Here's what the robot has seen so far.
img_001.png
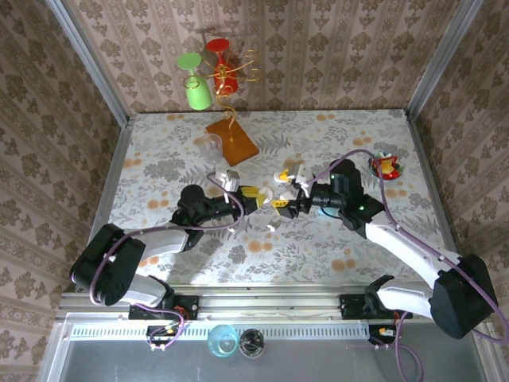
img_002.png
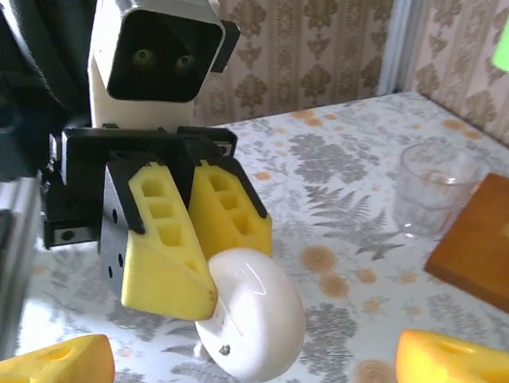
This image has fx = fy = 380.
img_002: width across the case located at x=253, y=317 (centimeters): 3.2
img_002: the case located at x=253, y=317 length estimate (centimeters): 4.5
